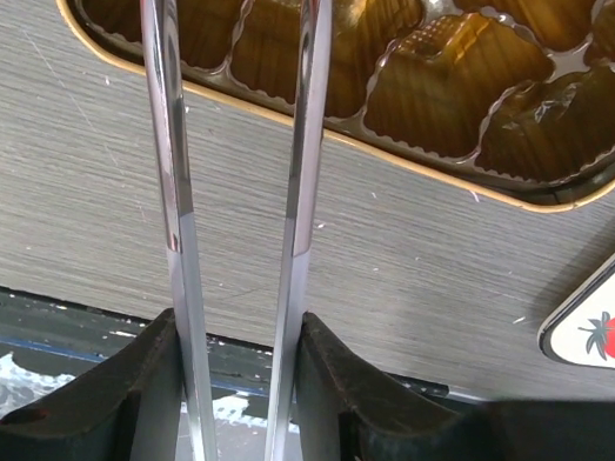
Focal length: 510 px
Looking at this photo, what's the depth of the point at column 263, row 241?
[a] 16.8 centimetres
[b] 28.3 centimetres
b
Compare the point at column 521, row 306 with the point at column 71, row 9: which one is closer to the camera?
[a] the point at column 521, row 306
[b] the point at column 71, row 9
b
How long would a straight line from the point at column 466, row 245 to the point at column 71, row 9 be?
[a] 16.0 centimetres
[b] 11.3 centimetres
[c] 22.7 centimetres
c
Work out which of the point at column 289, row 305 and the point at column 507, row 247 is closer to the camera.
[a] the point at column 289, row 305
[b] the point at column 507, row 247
a
